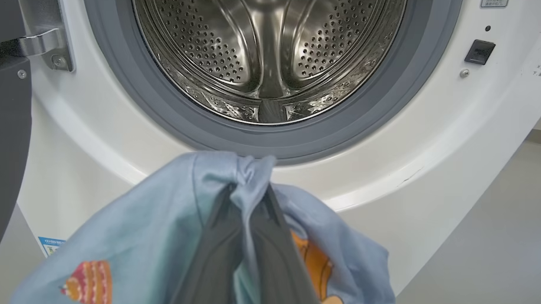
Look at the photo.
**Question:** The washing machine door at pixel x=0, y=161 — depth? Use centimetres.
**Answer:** Estimated at 20.9 centimetres.

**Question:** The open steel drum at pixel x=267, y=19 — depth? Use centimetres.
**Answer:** Estimated at 52.8 centimetres.

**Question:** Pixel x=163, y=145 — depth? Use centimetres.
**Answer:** Estimated at 31.0 centimetres.

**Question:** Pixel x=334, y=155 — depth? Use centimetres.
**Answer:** Estimated at 33.5 centimetres.

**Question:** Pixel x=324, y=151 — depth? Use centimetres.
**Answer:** Estimated at 32.4 centimetres.

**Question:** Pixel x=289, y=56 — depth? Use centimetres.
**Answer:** Estimated at 57.9 centimetres.

